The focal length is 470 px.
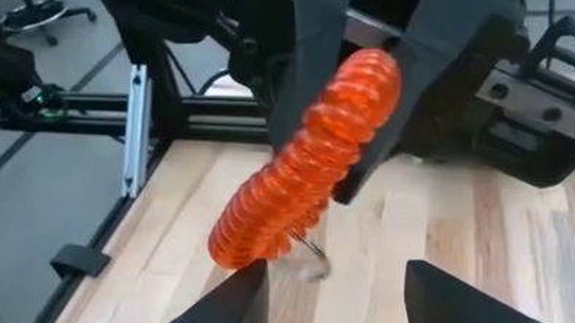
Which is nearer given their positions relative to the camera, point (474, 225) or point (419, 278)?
point (419, 278)

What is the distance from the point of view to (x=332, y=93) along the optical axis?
0.087 m

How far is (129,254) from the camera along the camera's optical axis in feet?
1.552

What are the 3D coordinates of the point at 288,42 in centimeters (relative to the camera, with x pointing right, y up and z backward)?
(0.1, 3.9, -15.7)

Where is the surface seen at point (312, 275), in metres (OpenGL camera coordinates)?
(0.023, -0.105, -0.425)

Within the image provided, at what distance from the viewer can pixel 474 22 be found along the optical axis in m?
0.136

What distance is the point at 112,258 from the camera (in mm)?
472

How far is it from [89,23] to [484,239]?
11.146ft

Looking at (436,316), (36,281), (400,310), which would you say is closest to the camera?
(436,316)

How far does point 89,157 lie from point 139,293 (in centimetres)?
175.4

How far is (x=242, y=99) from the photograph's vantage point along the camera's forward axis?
2.072ft

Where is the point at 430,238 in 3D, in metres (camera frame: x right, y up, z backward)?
(0.137, -0.073, -0.442)

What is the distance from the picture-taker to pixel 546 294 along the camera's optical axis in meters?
0.380

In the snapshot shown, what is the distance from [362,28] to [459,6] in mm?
33

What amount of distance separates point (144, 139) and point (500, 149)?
44.7 cm

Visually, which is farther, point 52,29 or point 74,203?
point 52,29

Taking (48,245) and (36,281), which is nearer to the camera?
(36,281)

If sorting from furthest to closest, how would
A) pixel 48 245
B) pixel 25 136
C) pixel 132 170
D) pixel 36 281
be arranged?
1. pixel 25 136
2. pixel 48 245
3. pixel 36 281
4. pixel 132 170

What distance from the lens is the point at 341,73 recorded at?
3.55 inches

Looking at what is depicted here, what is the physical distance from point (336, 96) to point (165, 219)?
17.68 inches

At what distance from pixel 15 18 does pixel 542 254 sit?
143.22 inches

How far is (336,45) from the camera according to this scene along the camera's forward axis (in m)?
0.124

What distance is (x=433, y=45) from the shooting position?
13.5 cm
